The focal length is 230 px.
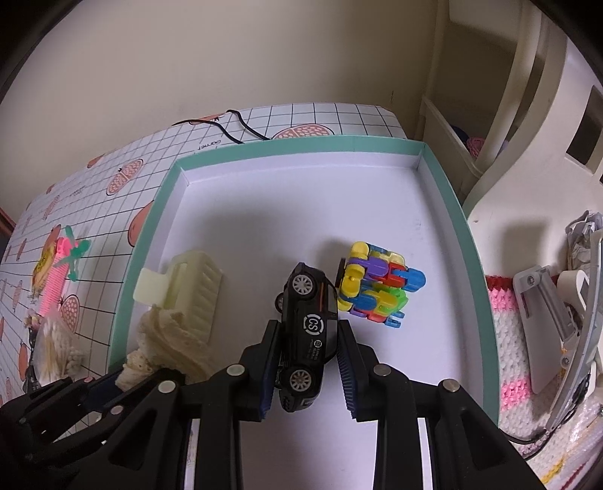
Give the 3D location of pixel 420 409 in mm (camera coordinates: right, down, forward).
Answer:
(39, 49, 59)

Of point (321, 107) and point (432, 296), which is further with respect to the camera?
point (321, 107)

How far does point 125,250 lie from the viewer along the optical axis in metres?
0.175

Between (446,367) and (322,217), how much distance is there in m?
0.133

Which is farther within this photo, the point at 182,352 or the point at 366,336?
the point at 366,336

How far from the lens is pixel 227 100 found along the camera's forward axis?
31.5 cm

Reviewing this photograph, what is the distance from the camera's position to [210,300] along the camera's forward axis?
133 millimetres

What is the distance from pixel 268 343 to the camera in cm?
9.3

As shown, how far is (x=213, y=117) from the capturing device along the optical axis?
274 mm

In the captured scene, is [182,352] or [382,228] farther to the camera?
[382,228]

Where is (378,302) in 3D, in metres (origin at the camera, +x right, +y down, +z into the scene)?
(0.036, 0.019, 0.107)

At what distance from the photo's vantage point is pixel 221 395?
0.204ft

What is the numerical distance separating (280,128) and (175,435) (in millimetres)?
286

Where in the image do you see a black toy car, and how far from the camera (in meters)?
[307,324], 0.103 meters

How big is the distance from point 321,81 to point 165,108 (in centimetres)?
29.5

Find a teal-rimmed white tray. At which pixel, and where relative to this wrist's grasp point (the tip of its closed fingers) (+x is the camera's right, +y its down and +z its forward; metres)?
(464, 234), offset (0.102, -0.055, -0.008)

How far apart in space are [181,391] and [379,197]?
17.7 cm

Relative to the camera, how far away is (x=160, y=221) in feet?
0.533

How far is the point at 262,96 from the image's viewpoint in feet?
1.032

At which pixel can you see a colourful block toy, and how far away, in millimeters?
[377,287], 108 millimeters

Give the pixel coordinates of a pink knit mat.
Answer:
(505, 339)
